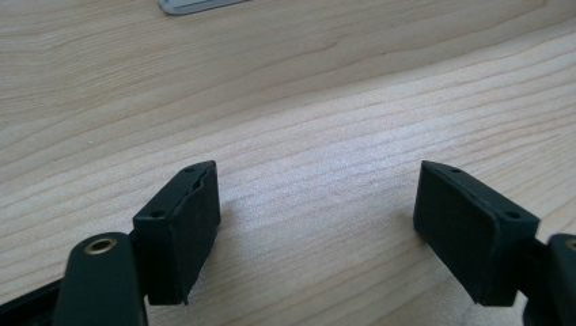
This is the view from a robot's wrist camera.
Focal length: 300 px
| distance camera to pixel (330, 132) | 124 millimetres. |
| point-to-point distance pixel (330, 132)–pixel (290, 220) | 42 millimetres. |
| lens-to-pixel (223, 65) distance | 144 millimetres. |
